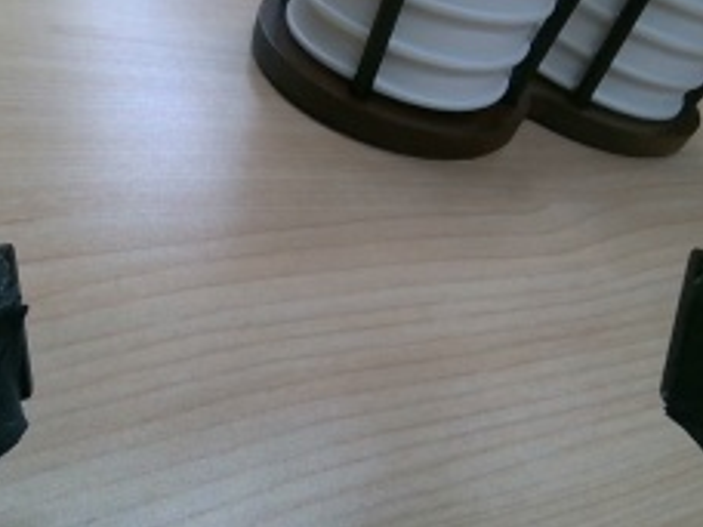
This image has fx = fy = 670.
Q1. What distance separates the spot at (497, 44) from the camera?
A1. Close to 220 mm.

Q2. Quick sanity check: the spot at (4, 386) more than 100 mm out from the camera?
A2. no

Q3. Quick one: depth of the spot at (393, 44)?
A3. Maybe 209 mm.

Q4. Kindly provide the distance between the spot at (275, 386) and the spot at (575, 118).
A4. Approximately 184 mm.

